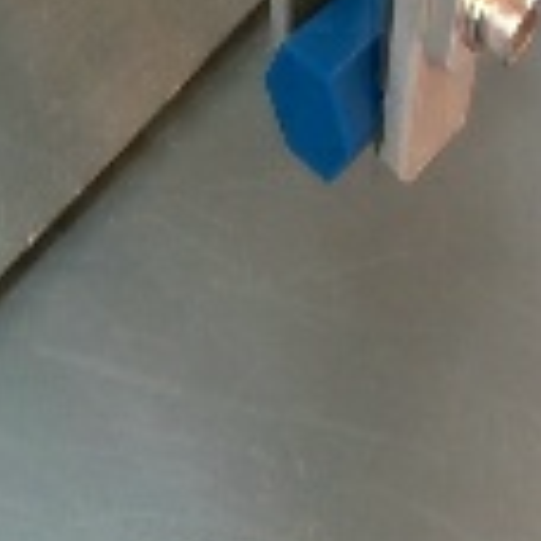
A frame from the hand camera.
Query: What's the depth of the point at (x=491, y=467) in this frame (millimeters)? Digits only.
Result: 175
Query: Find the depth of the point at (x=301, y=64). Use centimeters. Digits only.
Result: 13.9
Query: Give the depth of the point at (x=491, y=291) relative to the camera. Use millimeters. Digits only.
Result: 196
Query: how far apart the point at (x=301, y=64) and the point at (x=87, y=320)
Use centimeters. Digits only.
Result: 9.0
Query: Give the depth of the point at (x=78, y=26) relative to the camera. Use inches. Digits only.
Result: 8.2
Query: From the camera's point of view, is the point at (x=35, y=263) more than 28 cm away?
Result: No
